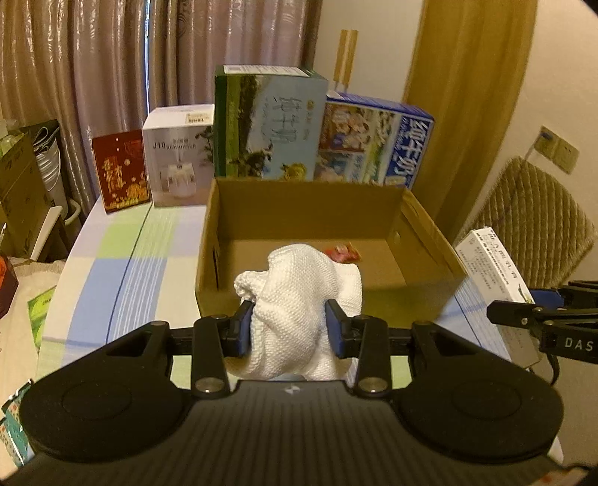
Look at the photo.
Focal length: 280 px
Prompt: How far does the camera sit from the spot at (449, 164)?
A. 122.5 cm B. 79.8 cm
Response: B.

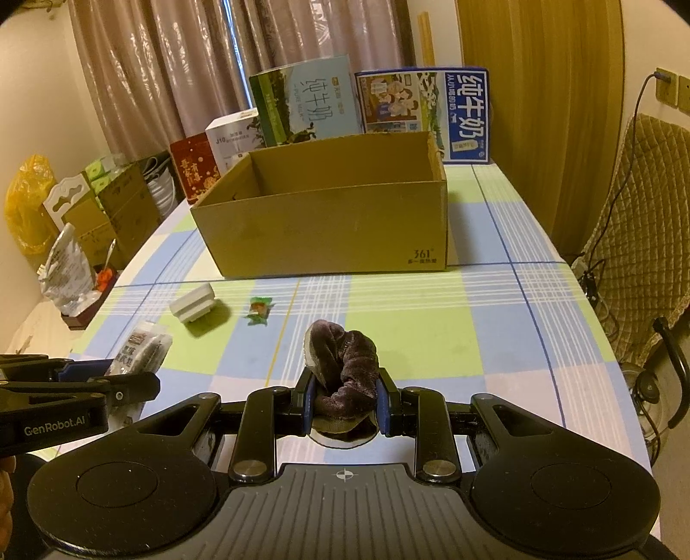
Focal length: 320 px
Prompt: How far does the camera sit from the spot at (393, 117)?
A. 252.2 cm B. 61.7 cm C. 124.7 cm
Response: B.

